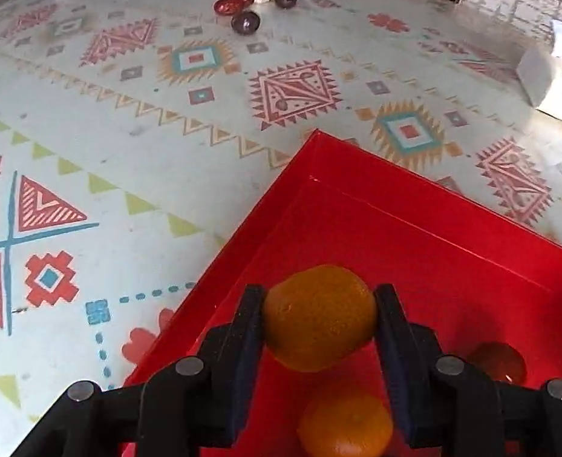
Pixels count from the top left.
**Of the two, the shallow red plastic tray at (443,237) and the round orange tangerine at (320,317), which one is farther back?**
It's the shallow red plastic tray.

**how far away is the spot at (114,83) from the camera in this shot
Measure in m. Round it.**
It's 0.26 m away.

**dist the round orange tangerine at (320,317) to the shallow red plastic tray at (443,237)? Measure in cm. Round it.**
My estimate is 13 cm.

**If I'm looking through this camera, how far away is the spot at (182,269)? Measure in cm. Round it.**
The depth is 18 cm.

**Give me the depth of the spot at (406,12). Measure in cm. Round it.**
Around 42 cm.

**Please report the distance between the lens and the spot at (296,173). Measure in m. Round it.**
Depth: 0.19 m.

